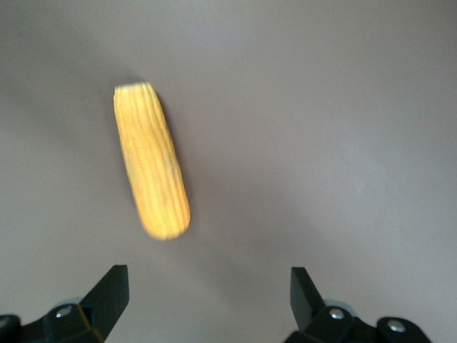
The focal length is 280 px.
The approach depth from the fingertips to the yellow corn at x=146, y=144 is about 97 mm.
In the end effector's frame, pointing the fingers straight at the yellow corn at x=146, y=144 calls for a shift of 64 mm left and 74 mm up.
